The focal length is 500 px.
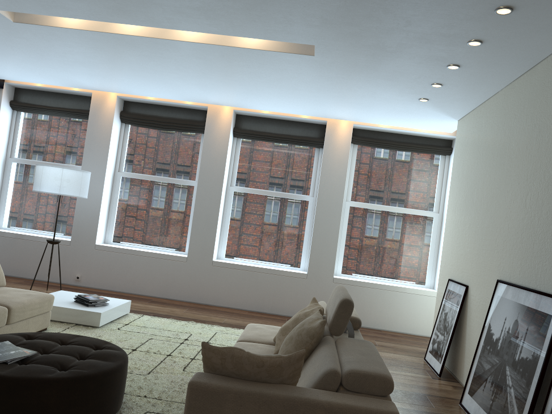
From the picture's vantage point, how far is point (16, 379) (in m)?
2.76

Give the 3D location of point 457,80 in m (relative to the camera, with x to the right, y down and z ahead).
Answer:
(1.79, -1.24, 4.95)

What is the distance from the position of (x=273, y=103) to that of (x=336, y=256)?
2446 millimetres

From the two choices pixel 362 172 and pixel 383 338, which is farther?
pixel 362 172

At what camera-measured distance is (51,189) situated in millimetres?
6582

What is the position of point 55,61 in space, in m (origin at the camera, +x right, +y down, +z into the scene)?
(-2.73, -1.81, 6.26)

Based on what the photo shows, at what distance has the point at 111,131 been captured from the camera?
7832mm

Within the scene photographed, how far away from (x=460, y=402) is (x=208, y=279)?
4226 mm

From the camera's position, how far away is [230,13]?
4.05m

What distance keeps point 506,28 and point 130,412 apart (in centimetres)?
374

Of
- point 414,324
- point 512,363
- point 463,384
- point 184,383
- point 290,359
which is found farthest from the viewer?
point 414,324

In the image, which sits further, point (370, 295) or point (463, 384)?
point (370, 295)

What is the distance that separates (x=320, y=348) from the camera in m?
3.05

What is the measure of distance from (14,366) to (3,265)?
562cm

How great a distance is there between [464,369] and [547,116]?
2618 millimetres

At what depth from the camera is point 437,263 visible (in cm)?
770

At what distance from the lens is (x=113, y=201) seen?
26.7 feet

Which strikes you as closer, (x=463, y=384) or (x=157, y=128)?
(x=463, y=384)

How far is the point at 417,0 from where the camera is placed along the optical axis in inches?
134

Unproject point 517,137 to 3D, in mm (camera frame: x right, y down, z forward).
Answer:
(2152, -616, 4457)

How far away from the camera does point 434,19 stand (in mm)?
3659

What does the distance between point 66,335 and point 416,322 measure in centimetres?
524

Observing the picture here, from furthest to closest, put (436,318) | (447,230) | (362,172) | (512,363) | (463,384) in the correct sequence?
1. (362,172)
2. (447,230)
3. (436,318)
4. (463,384)
5. (512,363)
